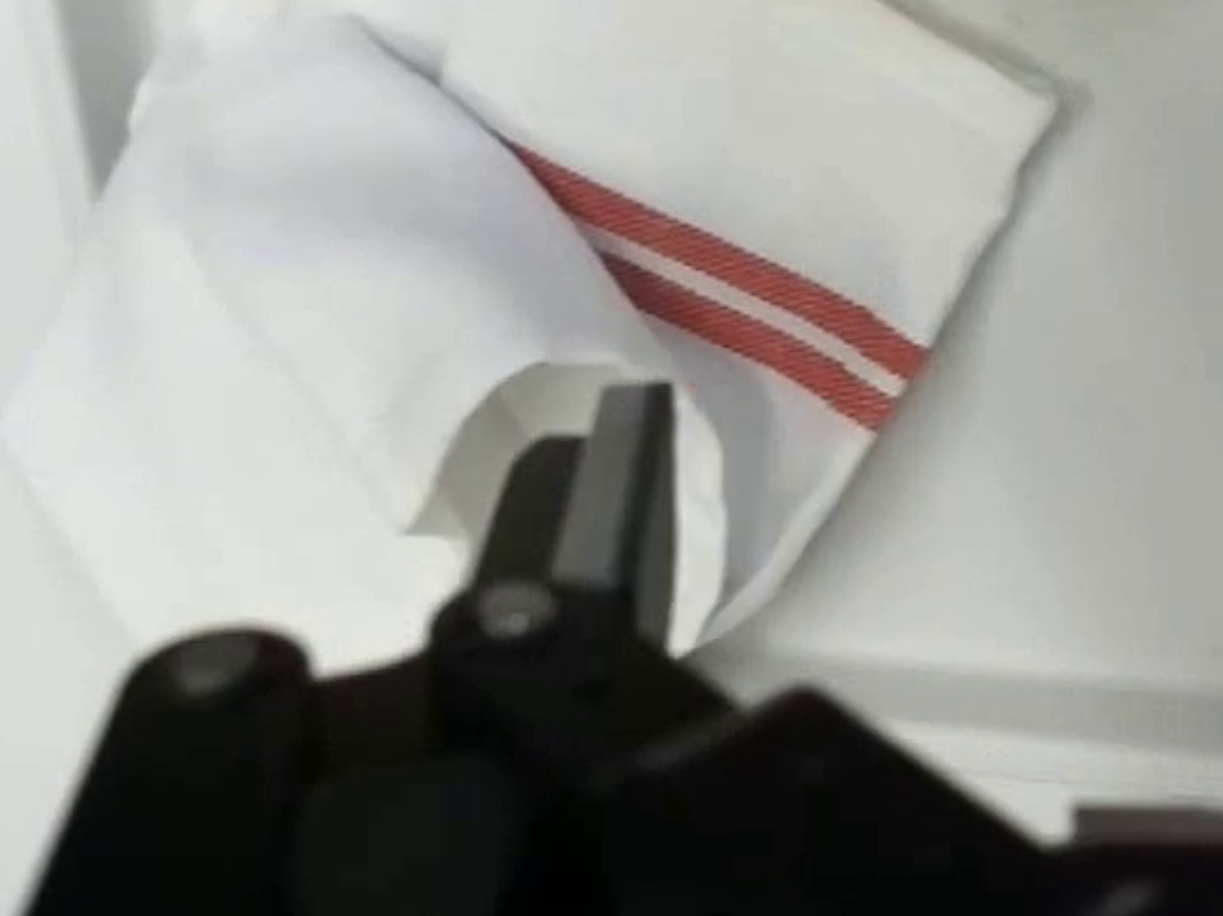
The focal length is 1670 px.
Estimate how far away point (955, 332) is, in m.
0.414
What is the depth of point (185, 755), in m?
0.099
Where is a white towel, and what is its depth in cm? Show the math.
Location: (558, 162)
Edges: (129, 141), (849, 475)
Size in pixels = sqrt((849 - 129)^2 + (475 - 141)^2) = 794 px
Real size ≈ 20.5 cm
Depth = focal length * real size / size in pixels = 1670 * 20.5 / 794 = 43.1 cm
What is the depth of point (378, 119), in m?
0.412
